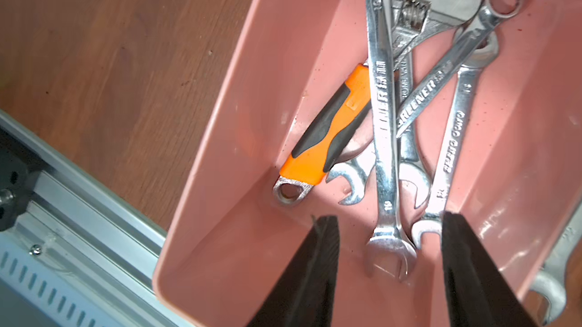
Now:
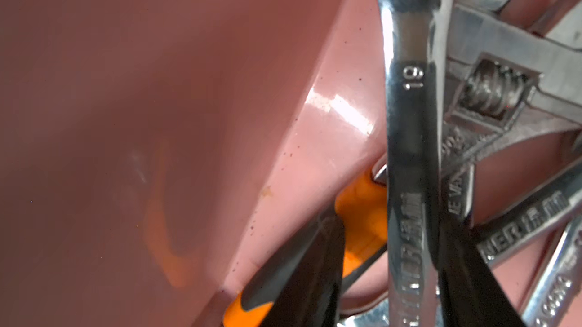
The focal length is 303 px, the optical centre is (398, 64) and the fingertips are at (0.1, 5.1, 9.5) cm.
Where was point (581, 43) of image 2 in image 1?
out of view
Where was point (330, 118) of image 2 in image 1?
[339, 45]
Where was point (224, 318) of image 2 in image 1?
[281, 170]
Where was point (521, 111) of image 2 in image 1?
[426, 22]
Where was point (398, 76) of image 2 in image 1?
[371, 5]
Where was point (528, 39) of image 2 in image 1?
out of view
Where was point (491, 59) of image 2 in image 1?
out of view
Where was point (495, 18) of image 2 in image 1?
out of view
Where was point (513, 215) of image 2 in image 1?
[430, 76]
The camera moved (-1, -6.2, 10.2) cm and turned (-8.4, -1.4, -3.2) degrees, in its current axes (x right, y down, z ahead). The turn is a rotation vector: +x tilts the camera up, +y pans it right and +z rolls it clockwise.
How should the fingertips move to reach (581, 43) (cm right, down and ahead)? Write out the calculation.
In image 1: out of view, so can't triangulate
Estimated depth ≈ 7.8 cm
Right of the camera = (x − centre x) × depth / focal length = (581 − 398) × 7.8 / 303 = 4.7 cm
Down from the camera = (y − centre y) × depth / focal length = (43 − 64) × 7.8 / 303 = -0.5 cm
Offset = (right, down, depth) − fingertips = (4.7, -0.5, 7.8) − (0.1, 5.1, 9.5) = (4.6, -5.6, -1.7) cm
Between the fingers? no
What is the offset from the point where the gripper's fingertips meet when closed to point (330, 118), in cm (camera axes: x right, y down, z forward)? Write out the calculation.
In image 1: (339, 45)
Lens distortion: small
Corrected for the turn = (339, 45) rotated by (8.4, 1.4, 3.2) degrees = (348, -3)
Shift in y = -3 − 118 = -121 px
Pixels from centre = -3 − 64 = -67 px
Depth = (focal length × move down − pixels from centre × move ahead) / shift = (303 × (-6.2) − (-67) × 10.2) / (-121) = (-1878.6 − (-683.4)) / (-121) = -1195.2 / (-121) = 9.9 cm
Right of the camera ≈ -2.2 cm
Down from the camera ≈ 1.6 cm
Offset = (right, down, depth) − fingertips = (-2.2, 1.6, 9.9) − (0.1, 5.1, 9.5) = (-2.3, -3.5, 0.4) cm
Between the fingers? no
